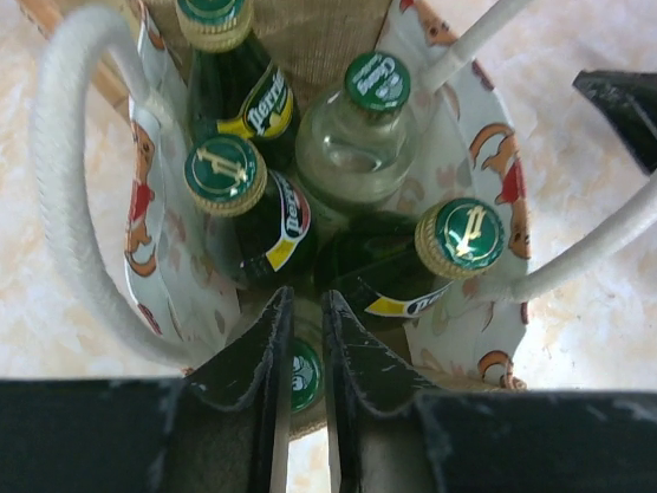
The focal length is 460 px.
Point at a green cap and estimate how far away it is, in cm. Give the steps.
Position in the image: (377, 79)
Edge pixels: (345, 81), (409, 81)
Size in pixels = 409 − 345 = 64 px
Real size ≈ 2.5 cm
Depth = focal length × real size ÷ size in pixels = 460 × 2.5 ÷ 64 = 18.0 cm
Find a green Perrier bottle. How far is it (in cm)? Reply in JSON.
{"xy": [392, 263], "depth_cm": 19.7}
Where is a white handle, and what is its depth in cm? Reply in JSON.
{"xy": [93, 30], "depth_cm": 10.2}
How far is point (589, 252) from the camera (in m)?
0.149
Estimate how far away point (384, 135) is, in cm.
20.6
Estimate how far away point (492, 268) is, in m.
0.206
